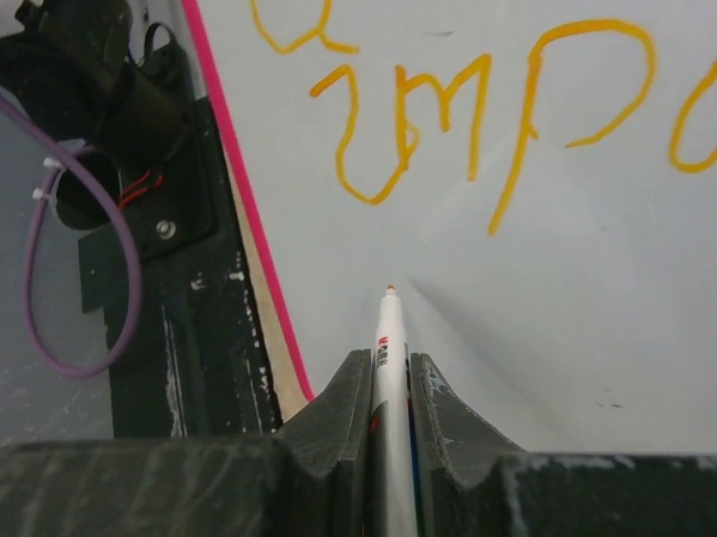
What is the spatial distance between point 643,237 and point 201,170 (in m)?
0.316

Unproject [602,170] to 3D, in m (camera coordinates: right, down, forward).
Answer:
(0.079, -0.032, 0.162)

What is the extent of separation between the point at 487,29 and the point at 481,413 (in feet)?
0.567

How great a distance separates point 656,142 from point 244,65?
141 mm

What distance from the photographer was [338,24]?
0.549 ft

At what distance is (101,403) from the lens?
360 mm

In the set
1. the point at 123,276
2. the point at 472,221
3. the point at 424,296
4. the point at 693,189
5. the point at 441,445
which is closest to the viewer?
the point at 441,445

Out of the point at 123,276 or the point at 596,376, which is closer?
the point at 596,376

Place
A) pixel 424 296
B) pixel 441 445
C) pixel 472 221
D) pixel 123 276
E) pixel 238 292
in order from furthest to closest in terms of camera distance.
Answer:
1. pixel 123 276
2. pixel 238 292
3. pixel 424 296
4. pixel 472 221
5. pixel 441 445

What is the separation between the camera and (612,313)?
0.192 m

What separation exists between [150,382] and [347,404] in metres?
0.289

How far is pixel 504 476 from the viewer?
38 millimetres

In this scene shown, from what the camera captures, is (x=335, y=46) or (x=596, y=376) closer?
(x=335, y=46)

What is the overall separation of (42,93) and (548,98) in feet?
0.968

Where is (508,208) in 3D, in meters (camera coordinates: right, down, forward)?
(0.054, -0.021, 0.184)

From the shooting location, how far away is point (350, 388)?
11.1cm

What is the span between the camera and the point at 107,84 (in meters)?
0.325

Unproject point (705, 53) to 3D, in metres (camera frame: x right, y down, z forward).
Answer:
(0.092, -0.057, 0.130)

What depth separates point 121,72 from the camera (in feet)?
1.137

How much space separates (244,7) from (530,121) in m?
0.102

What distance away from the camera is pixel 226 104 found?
202mm

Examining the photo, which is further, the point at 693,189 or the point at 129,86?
the point at 129,86

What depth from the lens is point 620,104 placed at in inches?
5.79
